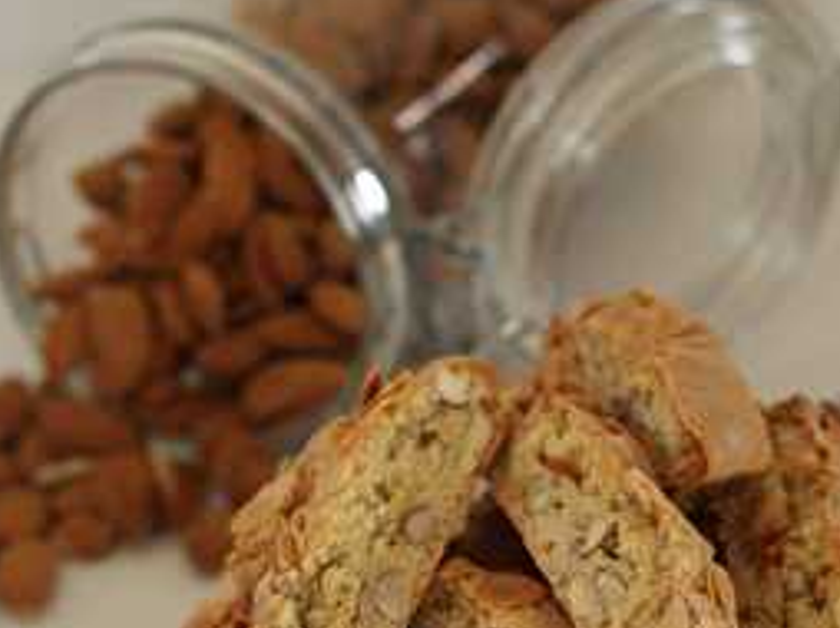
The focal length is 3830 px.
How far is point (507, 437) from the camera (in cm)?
64.6
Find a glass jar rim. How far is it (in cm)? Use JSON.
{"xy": [282, 114], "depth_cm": 79.6}
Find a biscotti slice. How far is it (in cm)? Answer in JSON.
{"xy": [342, 599], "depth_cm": 63.4}
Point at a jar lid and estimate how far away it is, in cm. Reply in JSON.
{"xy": [659, 160], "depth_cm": 85.3}
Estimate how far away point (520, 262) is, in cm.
82.8
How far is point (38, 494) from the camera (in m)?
0.83
